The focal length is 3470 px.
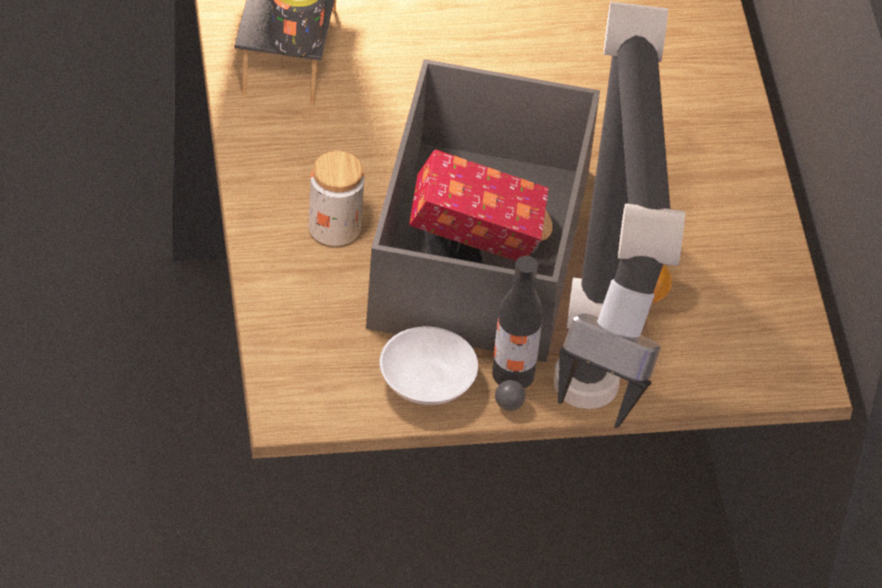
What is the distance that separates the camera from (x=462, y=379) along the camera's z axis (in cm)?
482.9

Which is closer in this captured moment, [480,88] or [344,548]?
[480,88]

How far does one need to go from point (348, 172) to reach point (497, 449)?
1092 millimetres

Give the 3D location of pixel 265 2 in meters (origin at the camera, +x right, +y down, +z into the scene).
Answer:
(-0.259, -0.432, 5.143)

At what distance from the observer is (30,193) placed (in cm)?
621.8

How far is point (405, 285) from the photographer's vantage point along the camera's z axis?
15.802 feet

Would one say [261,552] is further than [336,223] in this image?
Yes

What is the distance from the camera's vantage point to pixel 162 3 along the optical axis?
21.526ft

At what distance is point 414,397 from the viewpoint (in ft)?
15.792

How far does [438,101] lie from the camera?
5.071 meters

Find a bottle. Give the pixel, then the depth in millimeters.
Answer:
(519, 327), 4742 millimeters

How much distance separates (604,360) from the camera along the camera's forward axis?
171.98 inches

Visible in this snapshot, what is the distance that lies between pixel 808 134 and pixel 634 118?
775mm

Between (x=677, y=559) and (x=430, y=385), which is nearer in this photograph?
(x=430, y=385)

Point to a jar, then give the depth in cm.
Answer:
(336,198), 491.9 cm

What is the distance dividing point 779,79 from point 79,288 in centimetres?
143.4

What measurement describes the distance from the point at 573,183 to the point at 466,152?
0.548ft

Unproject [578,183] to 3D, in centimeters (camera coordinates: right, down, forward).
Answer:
(19.3, -15.6, 487.9)

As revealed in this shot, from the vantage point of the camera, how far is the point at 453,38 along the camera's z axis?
17.382 feet
